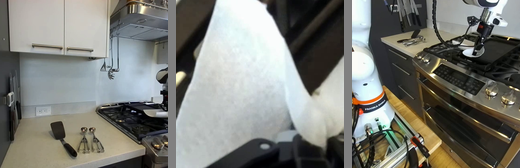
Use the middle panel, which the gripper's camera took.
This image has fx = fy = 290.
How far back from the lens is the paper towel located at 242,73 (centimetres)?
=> About 15.6 centimetres from the camera.
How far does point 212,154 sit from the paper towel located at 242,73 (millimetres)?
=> ~46 millimetres
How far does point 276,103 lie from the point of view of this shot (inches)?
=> Close to 6.1 inches.
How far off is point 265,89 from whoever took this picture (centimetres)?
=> About 15.6 centimetres.
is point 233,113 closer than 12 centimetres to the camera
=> Nope.
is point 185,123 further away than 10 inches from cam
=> Nope.
